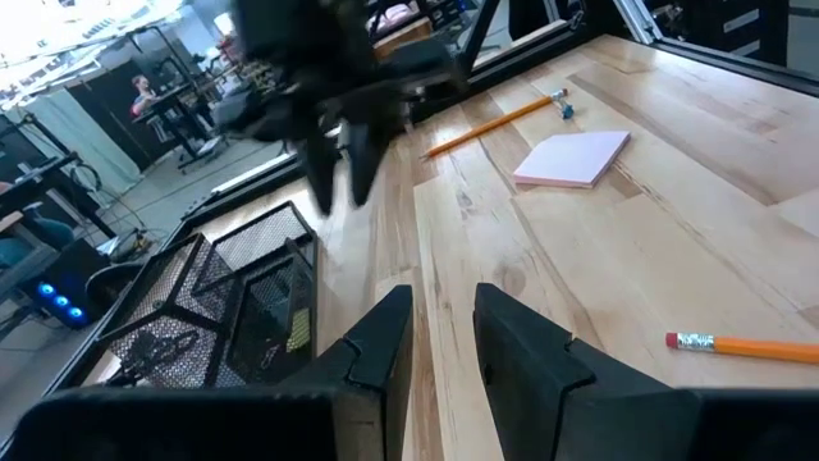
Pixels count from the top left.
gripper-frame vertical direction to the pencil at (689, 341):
down
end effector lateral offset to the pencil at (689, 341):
right by 13 cm
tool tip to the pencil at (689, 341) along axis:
8 cm
